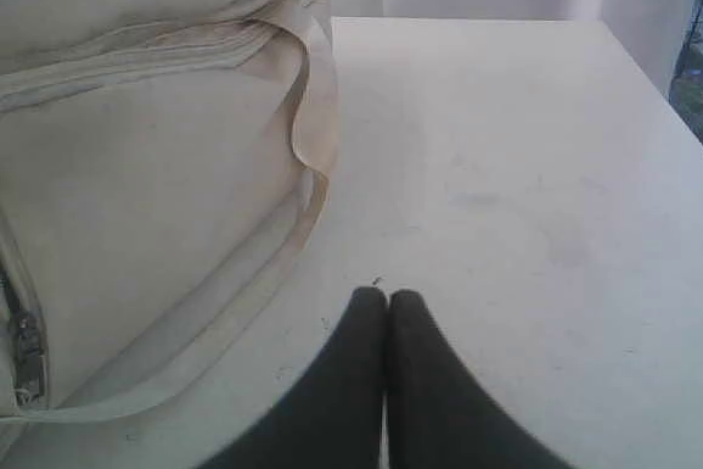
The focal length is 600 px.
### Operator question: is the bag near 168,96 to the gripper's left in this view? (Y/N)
Y

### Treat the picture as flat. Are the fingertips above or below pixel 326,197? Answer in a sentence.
In the picture, the fingertips are below pixel 326,197.

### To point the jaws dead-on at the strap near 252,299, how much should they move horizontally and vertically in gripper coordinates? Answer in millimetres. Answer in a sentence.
It's 74 mm left and 111 mm down in the gripper's frame.

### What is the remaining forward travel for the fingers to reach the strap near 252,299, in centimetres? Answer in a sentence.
Measured along the approach axis, the fingertips are short of the strap near 252,299 by 19 cm.

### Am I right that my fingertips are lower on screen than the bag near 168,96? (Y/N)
Y.

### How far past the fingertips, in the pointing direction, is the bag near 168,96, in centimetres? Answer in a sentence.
Moving straight along its axis, the tool tip reaches the level of the bag near 168,96 after 14 cm.

